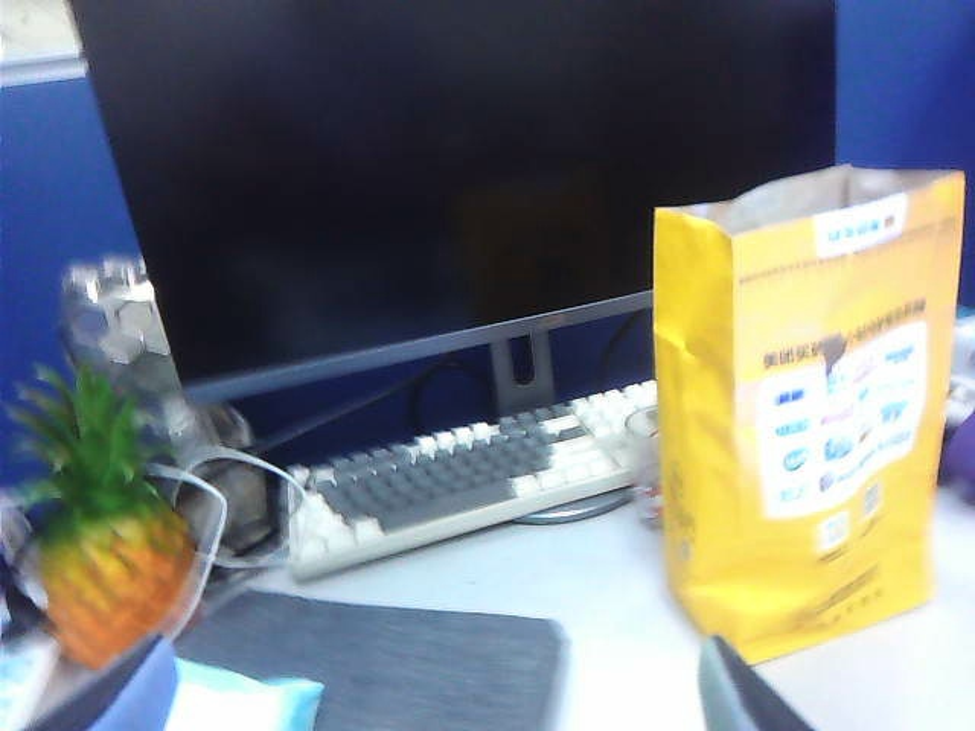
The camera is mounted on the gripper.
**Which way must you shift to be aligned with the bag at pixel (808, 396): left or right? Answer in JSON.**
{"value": "right"}

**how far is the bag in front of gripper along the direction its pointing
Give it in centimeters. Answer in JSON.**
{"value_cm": 25.2}

